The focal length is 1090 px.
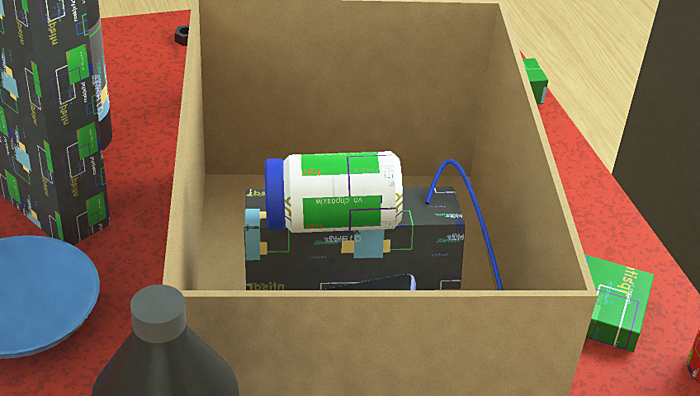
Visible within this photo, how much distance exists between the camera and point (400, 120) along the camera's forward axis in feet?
3.740

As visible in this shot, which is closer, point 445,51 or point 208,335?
point 208,335

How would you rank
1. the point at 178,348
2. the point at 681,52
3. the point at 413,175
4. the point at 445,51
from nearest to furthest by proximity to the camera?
the point at 178,348
the point at 445,51
the point at 413,175
the point at 681,52

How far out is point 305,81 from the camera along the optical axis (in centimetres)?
110.1

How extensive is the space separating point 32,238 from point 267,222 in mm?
286

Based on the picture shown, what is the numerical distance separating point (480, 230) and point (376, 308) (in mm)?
396

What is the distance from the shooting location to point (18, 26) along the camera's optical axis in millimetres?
926

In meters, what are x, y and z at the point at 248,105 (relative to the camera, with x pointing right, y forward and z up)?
(-0.104, 1.117, 0.095)

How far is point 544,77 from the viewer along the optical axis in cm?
129.4

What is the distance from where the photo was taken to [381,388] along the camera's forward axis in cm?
80.9

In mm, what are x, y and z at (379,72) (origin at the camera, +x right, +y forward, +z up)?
(30, 1099, 127)

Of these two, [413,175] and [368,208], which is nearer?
[368,208]

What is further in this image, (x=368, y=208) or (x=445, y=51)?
(x=445, y=51)

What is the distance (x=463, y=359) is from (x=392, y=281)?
12.1 cm

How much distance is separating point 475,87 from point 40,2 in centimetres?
44.4

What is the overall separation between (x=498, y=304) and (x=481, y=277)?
0.320m

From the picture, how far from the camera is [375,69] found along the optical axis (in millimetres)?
1097

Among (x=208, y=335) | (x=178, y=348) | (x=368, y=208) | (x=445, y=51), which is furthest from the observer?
(x=445, y=51)

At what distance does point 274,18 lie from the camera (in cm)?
105.2

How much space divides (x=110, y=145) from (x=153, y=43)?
0.211 m

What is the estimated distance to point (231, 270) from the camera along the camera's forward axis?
106.4cm

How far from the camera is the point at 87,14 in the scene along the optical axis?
1087 millimetres

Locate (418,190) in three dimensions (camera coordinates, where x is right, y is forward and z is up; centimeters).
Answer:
(6.0, 96.6, 0.7)
